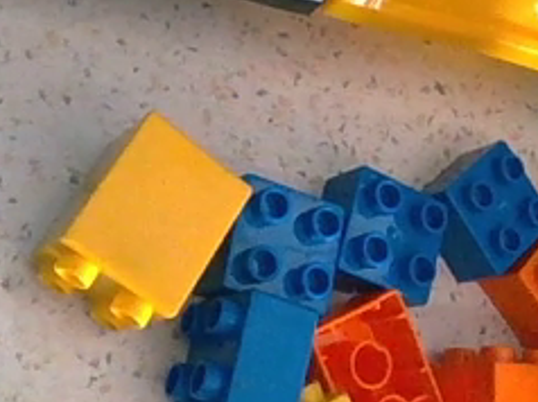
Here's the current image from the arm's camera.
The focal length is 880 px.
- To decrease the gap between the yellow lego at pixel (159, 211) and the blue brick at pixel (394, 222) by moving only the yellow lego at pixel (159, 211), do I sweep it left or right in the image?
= right
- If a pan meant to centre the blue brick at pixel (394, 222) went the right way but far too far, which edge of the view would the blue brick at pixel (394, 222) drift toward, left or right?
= left
